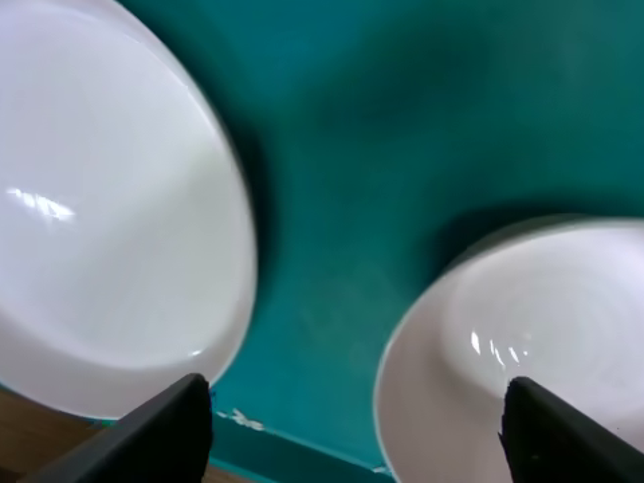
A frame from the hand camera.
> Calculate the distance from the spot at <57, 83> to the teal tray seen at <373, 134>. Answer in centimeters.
12.4 cm
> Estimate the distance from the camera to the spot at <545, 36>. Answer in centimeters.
12.6 cm
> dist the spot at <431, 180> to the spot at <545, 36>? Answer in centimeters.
5.6 cm
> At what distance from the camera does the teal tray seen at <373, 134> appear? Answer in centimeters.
15.0 cm
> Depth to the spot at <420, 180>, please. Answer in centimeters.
15.1 cm
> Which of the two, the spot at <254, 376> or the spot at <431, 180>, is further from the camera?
the spot at <254, 376>
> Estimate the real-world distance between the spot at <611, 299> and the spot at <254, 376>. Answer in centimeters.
14.8 cm
